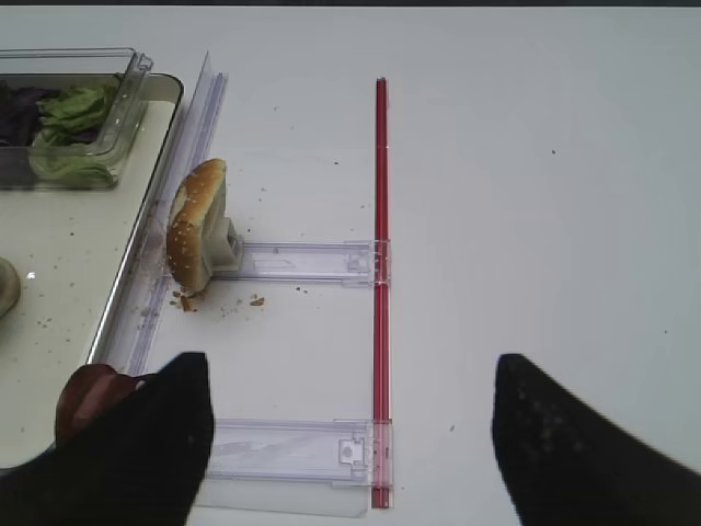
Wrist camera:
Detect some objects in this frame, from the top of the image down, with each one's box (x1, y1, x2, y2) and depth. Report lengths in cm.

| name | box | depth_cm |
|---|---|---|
| clear plastic container | [0, 48, 152, 190] | 47.7 |
| metal tray | [0, 75, 183, 469] | 41.8 |
| red rod | [371, 78, 390, 508] | 31.2 |
| purple leafy vegetable | [0, 82, 60, 147] | 47.9 |
| green lettuce | [30, 84, 116, 188] | 47.7 |
| purple leafy vegetable | [71, 127, 100, 144] | 48.2 |
| sesame seed bun | [166, 159, 226, 294] | 33.8 |
| dark red sausage | [55, 364, 152, 446] | 29.0 |

